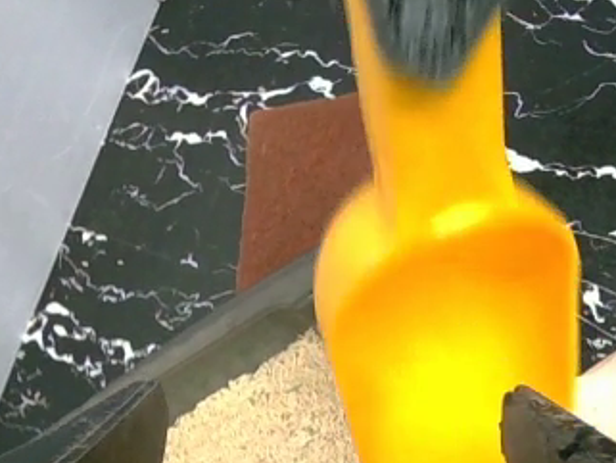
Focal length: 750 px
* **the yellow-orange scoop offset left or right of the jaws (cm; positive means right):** 2.3
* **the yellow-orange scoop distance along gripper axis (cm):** 1.9
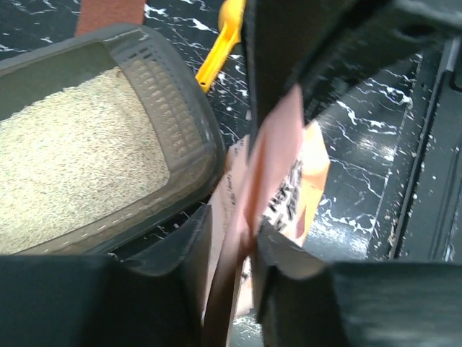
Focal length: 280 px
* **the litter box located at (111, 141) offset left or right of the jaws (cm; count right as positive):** -16.3
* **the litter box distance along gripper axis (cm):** 20.0
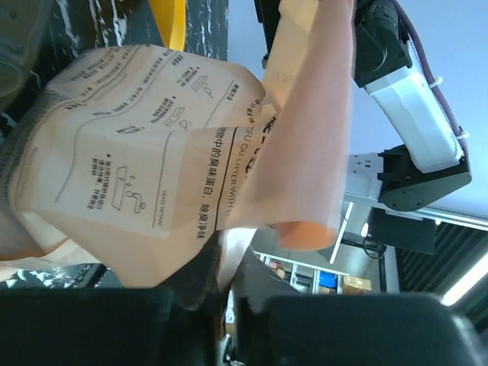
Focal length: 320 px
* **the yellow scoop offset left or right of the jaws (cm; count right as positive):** -6.1
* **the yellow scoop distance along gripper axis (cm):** 25.5
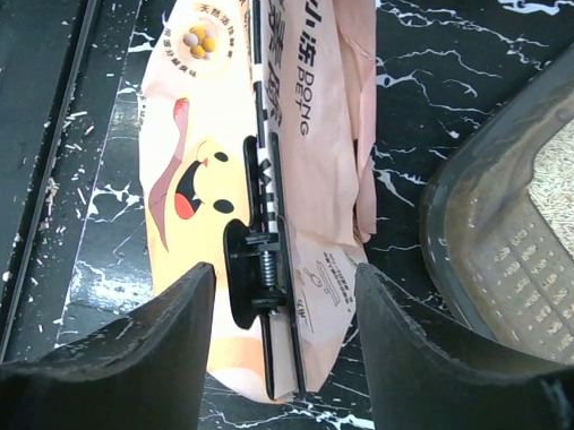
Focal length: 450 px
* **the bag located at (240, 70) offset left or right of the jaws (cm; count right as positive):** -2.3
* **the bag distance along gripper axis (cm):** 11.6
